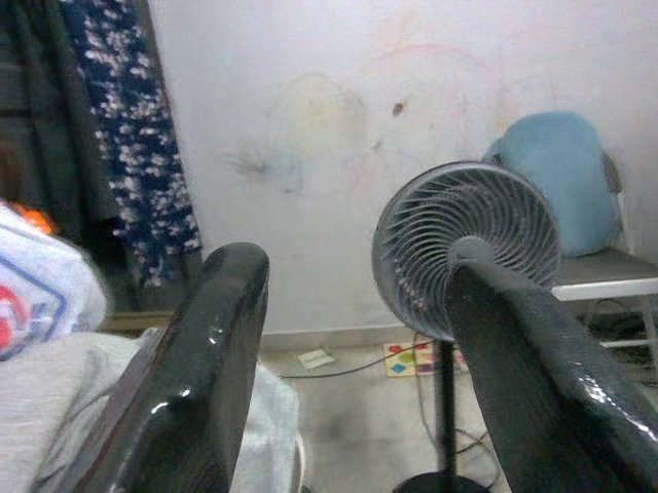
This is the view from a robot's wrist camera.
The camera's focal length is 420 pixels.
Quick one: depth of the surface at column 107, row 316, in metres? 0.454
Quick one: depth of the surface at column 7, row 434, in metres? 0.214
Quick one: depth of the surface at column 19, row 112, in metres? 0.807
